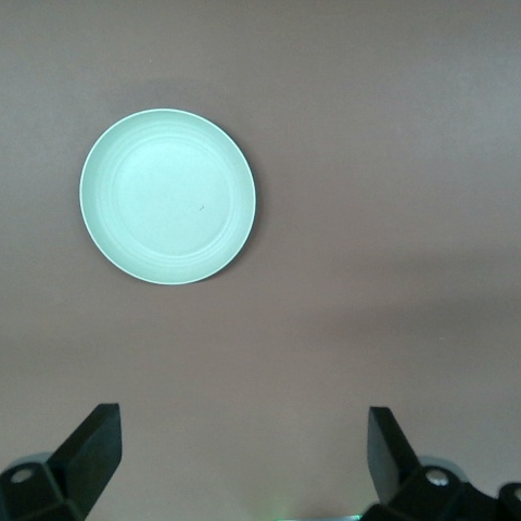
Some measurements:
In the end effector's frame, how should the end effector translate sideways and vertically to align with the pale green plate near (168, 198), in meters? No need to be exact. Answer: You'd move 0.13 meters left and 0.10 meters up.
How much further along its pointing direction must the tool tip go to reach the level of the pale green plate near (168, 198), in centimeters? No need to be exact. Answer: Looks like 42 centimeters.
